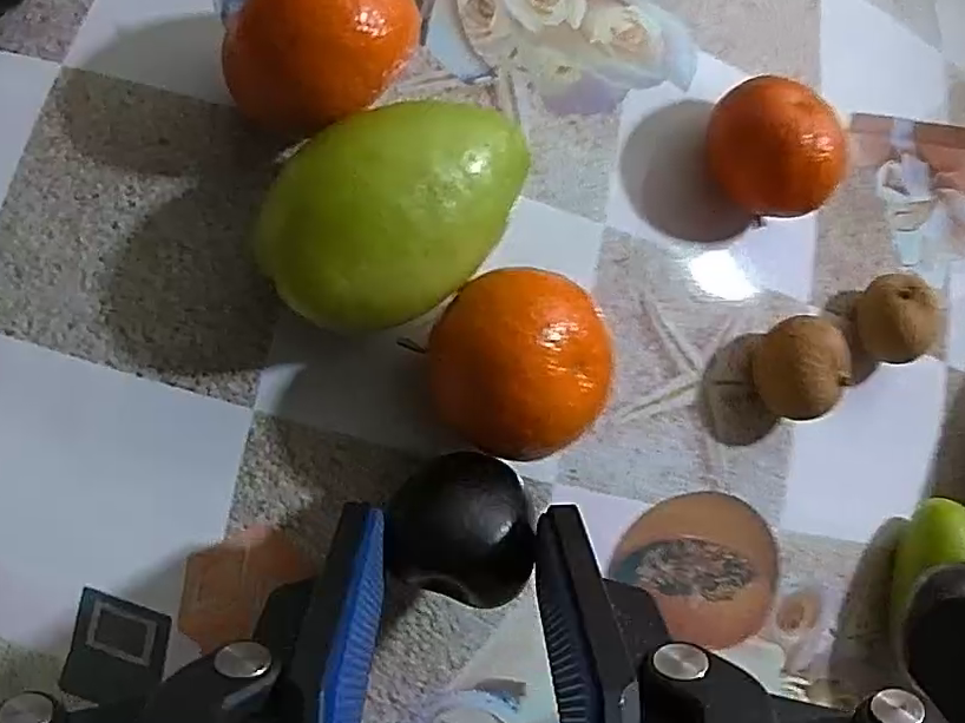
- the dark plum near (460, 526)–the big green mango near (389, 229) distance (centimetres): 5
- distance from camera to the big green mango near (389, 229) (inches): 5
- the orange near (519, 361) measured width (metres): 0.03
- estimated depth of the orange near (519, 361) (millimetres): 125
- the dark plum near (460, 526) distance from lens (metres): 0.12
